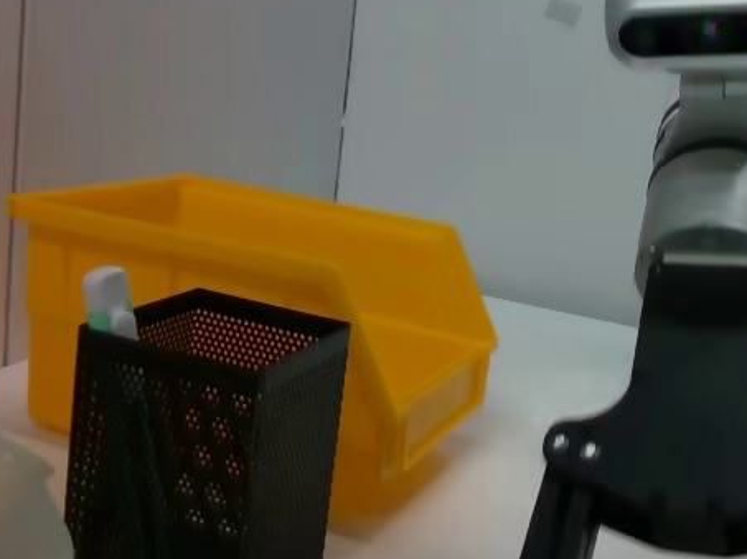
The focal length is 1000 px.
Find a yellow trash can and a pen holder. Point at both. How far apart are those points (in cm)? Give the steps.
Yellow trash can: pixel (294, 276), depth ≈ 44.2 cm
Pen holder: pixel (198, 457), depth ≈ 33.6 cm
Difference across the image ≈ 5.4 cm
Depth difference = 44.2 - 33.6 = 10.6 cm
Distance = √(difference across the image² + depth difference²) = √(5.4² + 10.6²) = 11.9 cm
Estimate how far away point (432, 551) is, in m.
0.45
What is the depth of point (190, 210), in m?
0.61
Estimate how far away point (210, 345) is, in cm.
40.9
